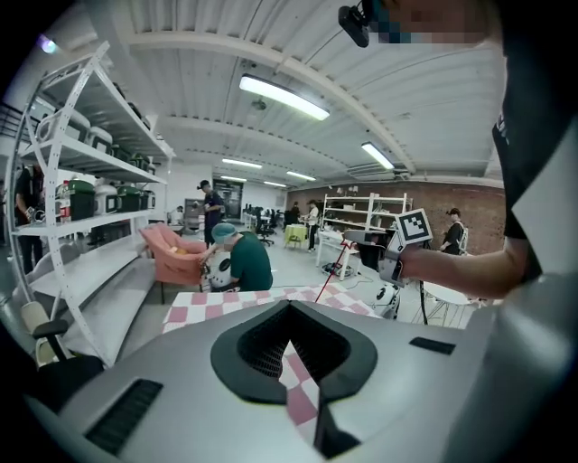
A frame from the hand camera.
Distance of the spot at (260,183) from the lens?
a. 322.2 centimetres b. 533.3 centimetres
b
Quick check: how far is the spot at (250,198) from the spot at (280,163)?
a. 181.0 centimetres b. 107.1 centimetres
a
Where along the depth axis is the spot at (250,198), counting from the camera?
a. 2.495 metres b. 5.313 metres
b
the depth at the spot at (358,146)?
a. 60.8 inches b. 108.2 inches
b
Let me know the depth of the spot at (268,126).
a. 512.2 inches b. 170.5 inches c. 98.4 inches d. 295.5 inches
c
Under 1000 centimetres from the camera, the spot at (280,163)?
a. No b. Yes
b
